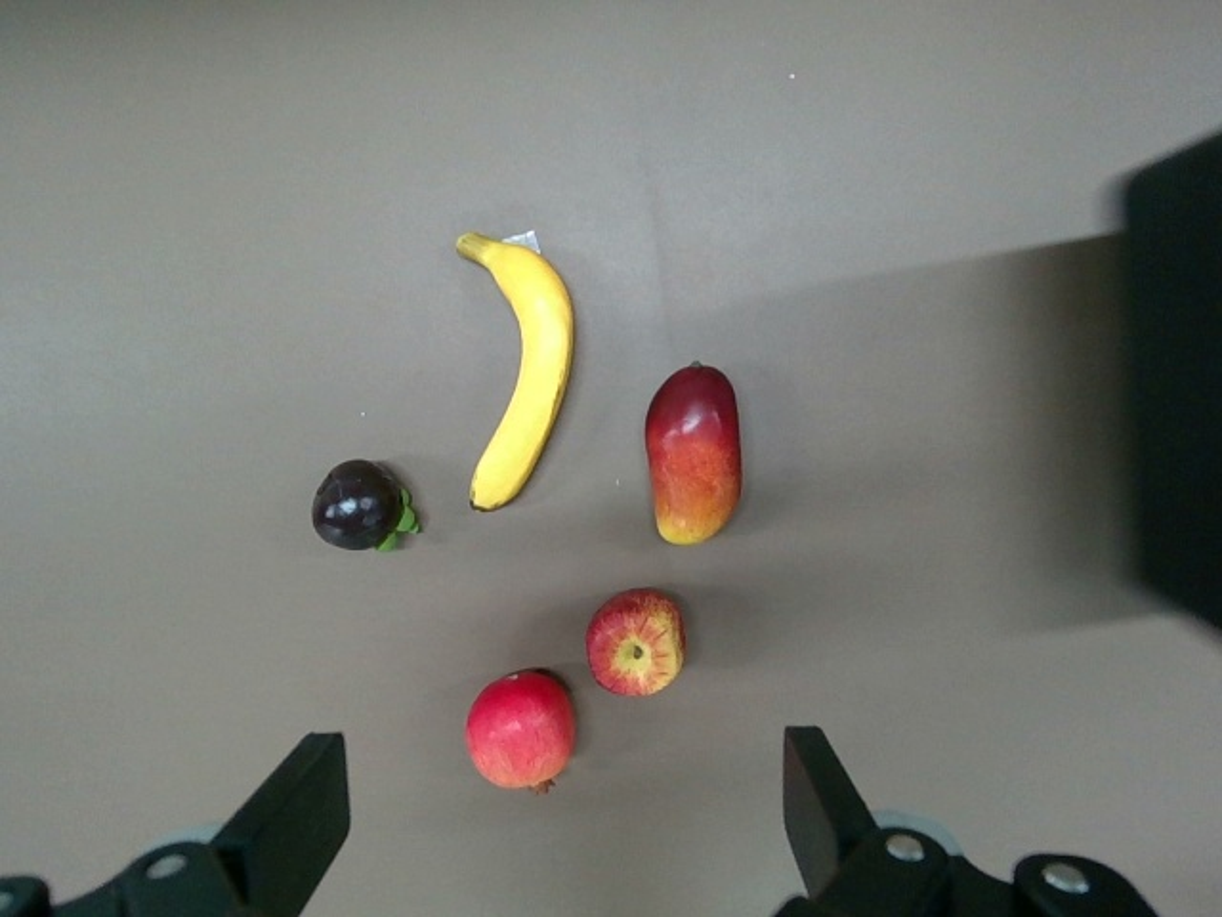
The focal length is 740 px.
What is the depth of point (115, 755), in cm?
59.3
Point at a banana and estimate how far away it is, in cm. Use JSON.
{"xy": [524, 276], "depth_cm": 48.9}
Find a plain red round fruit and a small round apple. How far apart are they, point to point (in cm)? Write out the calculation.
Plain red round fruit: at (520, 721), depth ≈ 50.5 cm
Small round apple: at (634, 635), depth ≈ 49.3 cm
Offset in the image plane ≈ 9.9 cm
Depth offset = 50.5 − 49.3 = 1.2 cm
Distance = √(offset in the image plane² + depth offset²) = √(9.9² + 1.2²) = 10.0 cm
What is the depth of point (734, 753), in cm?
56.7
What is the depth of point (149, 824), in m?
0.601
